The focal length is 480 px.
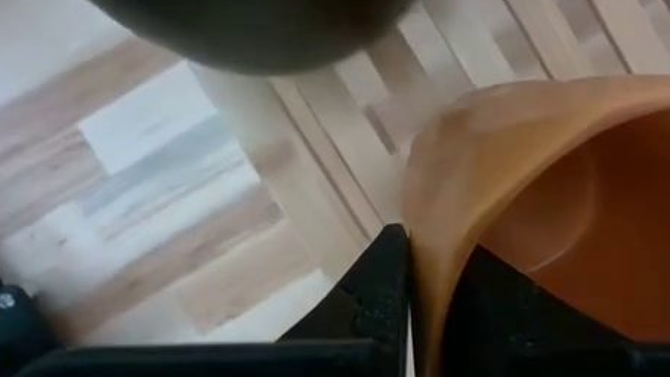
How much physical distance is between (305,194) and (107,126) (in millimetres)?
142

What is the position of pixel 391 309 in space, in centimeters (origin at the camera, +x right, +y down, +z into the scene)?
(0.8, 1.7, 6.7)

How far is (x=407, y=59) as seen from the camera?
299mm

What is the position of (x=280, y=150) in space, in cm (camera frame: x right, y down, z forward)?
(-3.7, -2.7, 33.5)

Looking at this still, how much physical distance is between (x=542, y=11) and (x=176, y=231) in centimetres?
28.4

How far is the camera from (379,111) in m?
0.310

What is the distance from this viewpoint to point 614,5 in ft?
0.896

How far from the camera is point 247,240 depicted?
0.350 meters

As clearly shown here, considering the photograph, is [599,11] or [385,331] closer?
[385,331]

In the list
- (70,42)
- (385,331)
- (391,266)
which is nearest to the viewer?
(385,331)

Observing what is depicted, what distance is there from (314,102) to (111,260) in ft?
0.594

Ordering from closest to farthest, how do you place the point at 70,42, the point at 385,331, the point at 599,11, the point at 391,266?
the point at 385,331 < the point at 391,266 < the point at 599,11 < the point at 70,42

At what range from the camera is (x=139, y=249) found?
0.352m

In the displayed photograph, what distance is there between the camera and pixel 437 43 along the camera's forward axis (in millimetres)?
294

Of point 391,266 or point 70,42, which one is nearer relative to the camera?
point 391,266

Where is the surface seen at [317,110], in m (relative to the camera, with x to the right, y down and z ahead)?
(-0.011, -0.053, 0.323)

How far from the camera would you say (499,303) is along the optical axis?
6.8 cm

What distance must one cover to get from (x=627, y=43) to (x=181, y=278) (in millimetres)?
338

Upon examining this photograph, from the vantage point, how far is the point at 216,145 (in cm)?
33.9

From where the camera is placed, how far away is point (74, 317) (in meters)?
0.358

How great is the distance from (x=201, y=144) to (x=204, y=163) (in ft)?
0.044
